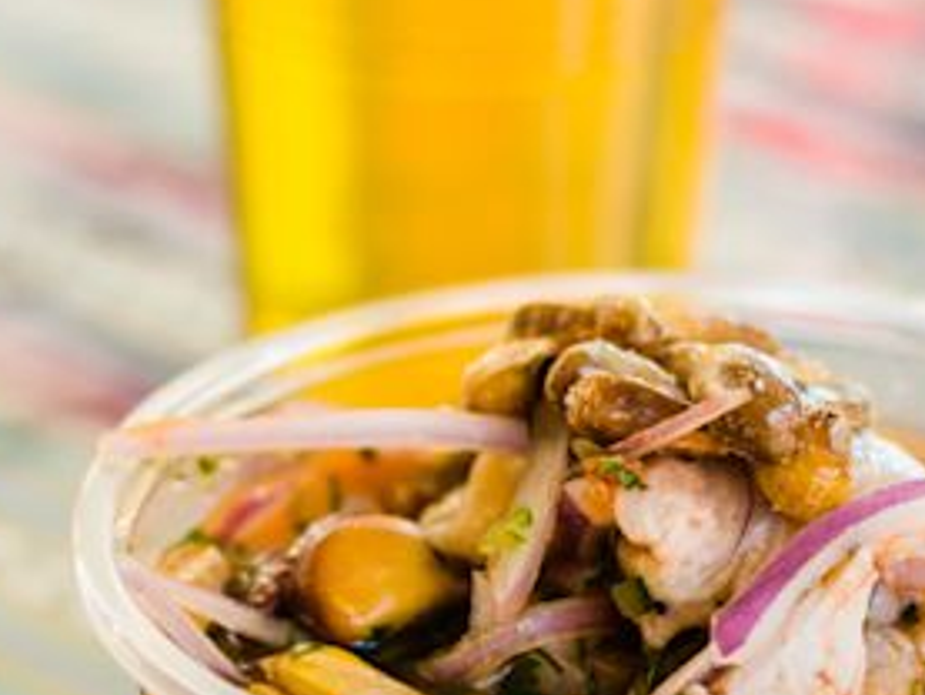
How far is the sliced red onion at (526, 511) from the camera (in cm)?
73.7
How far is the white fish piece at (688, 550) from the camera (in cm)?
72.4
